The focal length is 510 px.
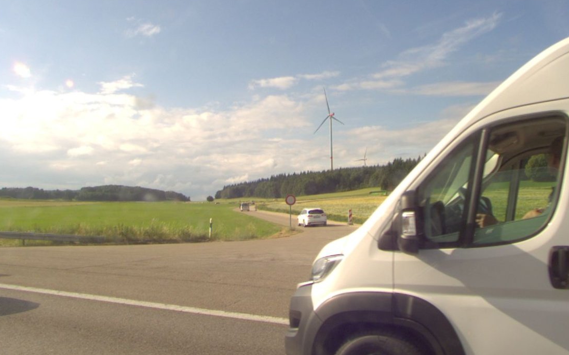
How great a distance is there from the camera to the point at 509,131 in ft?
9.88

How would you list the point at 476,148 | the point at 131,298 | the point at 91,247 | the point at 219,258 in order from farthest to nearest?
1. the point at 91,247
2. the point at 219,258
3. the point at 131,298
4. the point at 476,148

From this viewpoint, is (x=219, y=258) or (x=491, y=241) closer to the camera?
(x=491, y=241)

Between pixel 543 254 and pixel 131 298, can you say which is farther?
pixel 131 298

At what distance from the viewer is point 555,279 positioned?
269cm

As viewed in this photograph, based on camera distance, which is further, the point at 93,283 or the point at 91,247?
the point at 91,247

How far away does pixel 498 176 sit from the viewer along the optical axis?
9.46 ft

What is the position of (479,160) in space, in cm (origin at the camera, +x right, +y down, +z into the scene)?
(110, -9, 294)

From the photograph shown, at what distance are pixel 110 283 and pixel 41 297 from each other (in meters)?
1.69

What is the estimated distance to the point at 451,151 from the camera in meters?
3.13

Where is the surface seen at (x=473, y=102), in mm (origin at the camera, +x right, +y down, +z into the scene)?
(1123, -422, 3101)

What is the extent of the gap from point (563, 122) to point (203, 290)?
7.47 m

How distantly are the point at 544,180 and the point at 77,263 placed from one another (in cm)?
1382

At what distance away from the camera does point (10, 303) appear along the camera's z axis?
807 cm

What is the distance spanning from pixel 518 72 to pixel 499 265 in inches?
43.8

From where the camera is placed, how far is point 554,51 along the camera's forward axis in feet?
9.54

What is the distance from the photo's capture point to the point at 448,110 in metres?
3.00

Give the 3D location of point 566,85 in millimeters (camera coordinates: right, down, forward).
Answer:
(1522, -474, 2840)

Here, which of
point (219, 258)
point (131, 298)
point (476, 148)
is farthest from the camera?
point (219, 258)

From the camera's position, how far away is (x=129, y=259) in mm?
15693

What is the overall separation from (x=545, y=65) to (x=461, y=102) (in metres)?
0.47

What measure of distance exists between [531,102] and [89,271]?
11511 mm

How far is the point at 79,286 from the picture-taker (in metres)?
9.87
